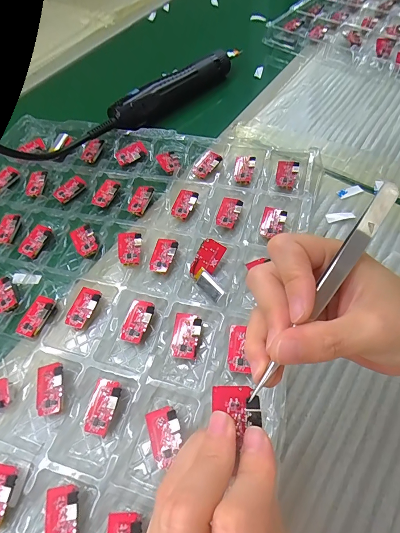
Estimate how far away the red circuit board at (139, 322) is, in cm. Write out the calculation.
Opposite edges: (145, 301), (129, 342)
Actual span across the line of sight ≈ 3.7 cm
Span in pixels = √((145 - 129)² + (342 - 301)²) = 44 px
Focal length ≈ 320 px
Depth = focal length · actual span / span in pixels = 320 · 3.7 / 44 = 26.9 cm
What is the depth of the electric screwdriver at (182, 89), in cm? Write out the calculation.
Opposite edges: (115, 123), (239, 52)
Actual span across the line of sight ≈ 18.8 cm
Span in pixels = √((239 - 115)² + (123 - 52)²) = 143 px
Depth = focal length · actual span / span in pixels = 320 · 18.8 / 143 = 42.1 cm
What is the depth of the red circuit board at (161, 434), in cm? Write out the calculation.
Opposite edges: (153, 410), (165, 469)
Actual span across the line of sight ≈ 4.0 cm
Span in pixels = √((165 - 153)² + (469 - 410)²) = 60 px
Depth = focal length · actual span / span in pixels = 320 · 4.0 / 60 = 21.3 cm
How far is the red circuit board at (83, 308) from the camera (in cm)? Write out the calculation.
Opposite edges: (94, 289), (72, 327)
Actual span across the line of sight ≈ 3.8 cm
Span in pixels = √((94 - 72)² + (327 - 289)²) = 44 px
Depth = focal length · actual span / span in pixels = 320 · 3.8 / 44 = 27.6 cm
